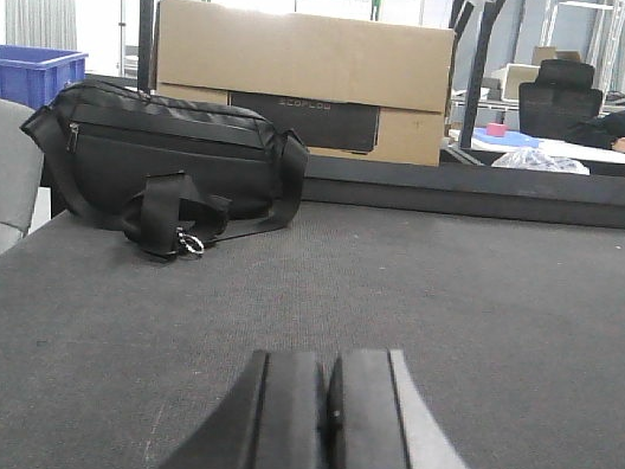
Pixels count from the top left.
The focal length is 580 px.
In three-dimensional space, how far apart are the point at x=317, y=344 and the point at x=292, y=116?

542 millimeters

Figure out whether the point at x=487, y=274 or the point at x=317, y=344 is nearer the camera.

the point at x=317, y=344

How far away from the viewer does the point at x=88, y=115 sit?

722 millimeters

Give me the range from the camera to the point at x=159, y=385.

414 millimeters

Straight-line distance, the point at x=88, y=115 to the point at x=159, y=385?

432 millimeters

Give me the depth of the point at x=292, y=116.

948 millimeters

